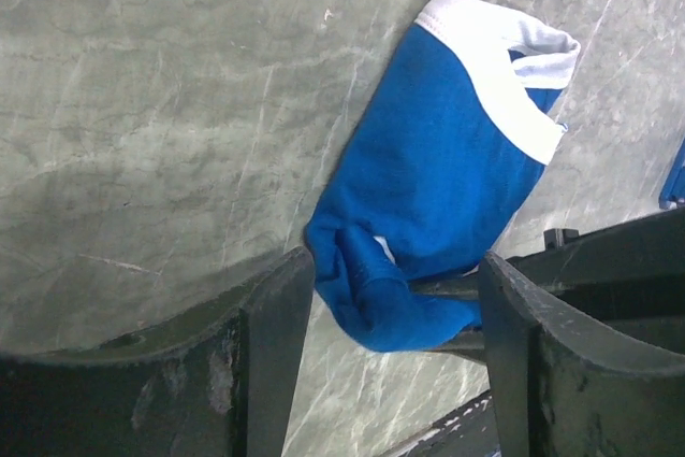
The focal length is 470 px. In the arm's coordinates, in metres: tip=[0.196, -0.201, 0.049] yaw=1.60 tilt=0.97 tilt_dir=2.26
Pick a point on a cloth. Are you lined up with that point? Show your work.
Cloth: at (453, 142)
Spot straight below the gripper: (324, 226)
Error right in the picture ≈ 0.058 m
Error up in the picture ≈ 0.024 m
Picture right, in the arm's axes = (cos(yaw), sin(yaw)) = (cos(1.60), sin(1.60)) = (-0.029, 1.000)
Picture up, in the arm's axes = (-sin(yaw), cos(yaw)) = (-1.000, -0.029)
Move = error right × picture right + error up × picture up = 0.058 × (-0.029, 1.000) + 0.024 × (-1.000, -0.029) = (-0.026, 0.057) m
New position = tip + move = (0.196, -0.201) + (-0.026, 0.057) = (0.170, -0.144) m
Length of the move = √((-0.026)² + 0.057²) = 0.063 m
Lined up (within 0.02 m)? 0.063 ≥ 0.02, so no
